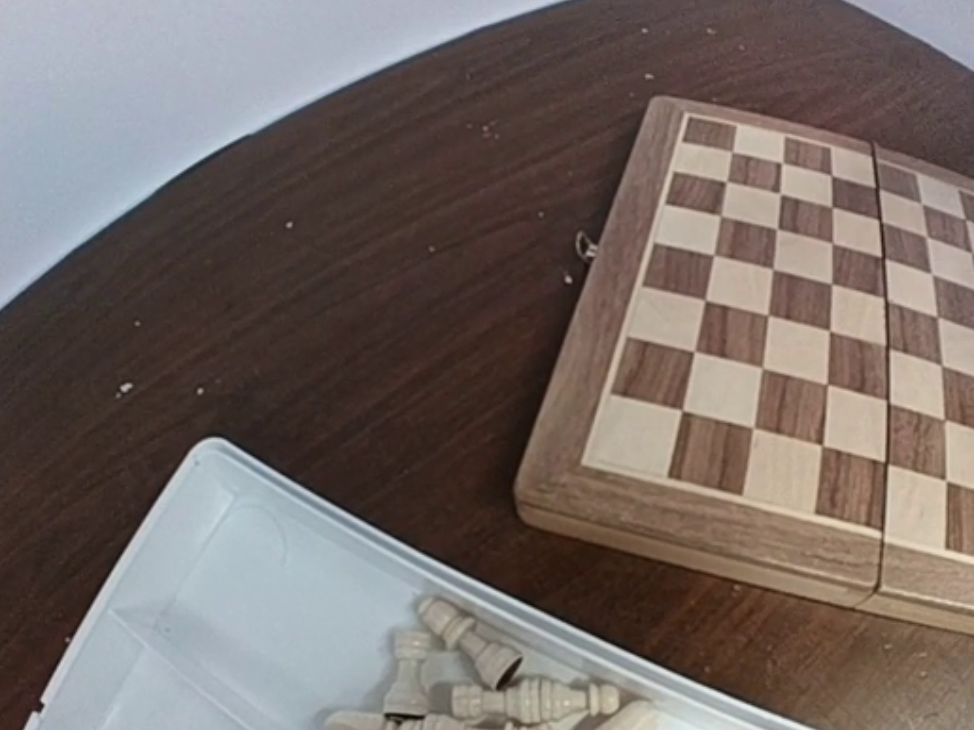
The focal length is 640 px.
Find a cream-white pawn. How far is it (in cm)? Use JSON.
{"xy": [493, 659], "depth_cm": 21.5}
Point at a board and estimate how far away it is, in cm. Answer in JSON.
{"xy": [799, 404], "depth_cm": 24.7}
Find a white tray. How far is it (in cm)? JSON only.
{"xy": [242, 621], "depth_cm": 24.0}
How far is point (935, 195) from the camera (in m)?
0.308
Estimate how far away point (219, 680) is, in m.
0.229
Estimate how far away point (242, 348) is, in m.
0.310
